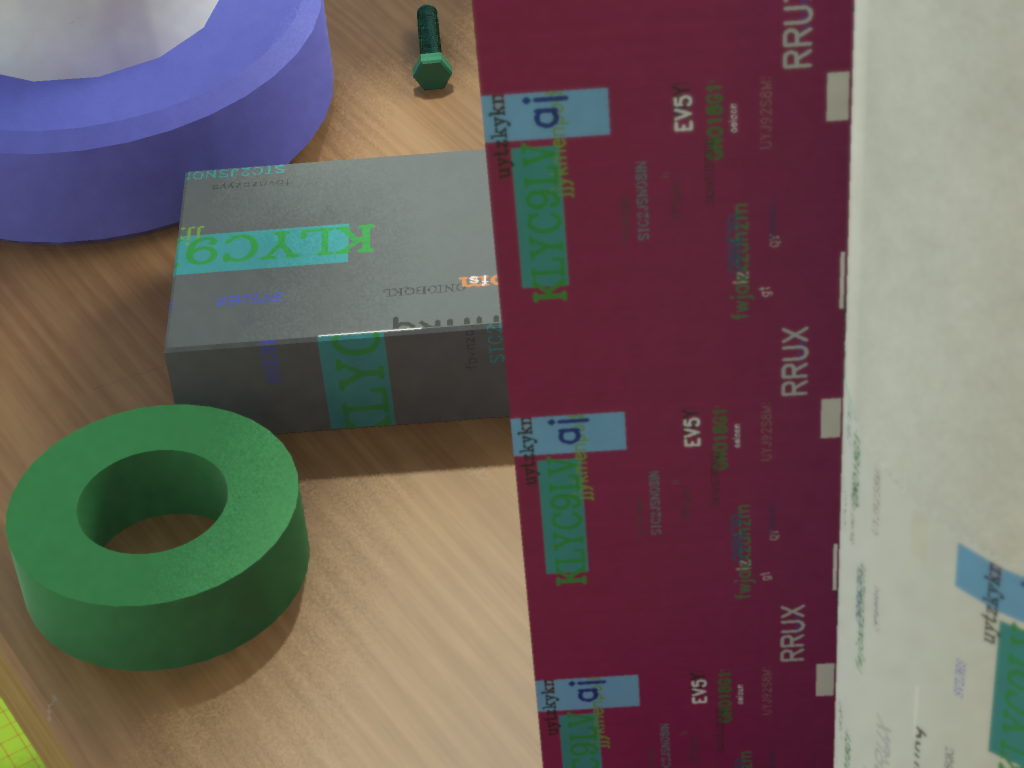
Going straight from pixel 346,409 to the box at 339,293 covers 0.026 meters.
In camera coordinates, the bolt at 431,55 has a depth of 0.648 meters.
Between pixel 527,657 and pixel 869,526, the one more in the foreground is pixel 869,526.
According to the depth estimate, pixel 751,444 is 0.382 meters from the camera.
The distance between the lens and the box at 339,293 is 0.541 meters.
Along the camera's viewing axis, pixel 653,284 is 0.361 meters out.
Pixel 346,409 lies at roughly 0.543 meters from the camera.
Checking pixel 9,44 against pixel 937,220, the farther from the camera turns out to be pixel 9,44.
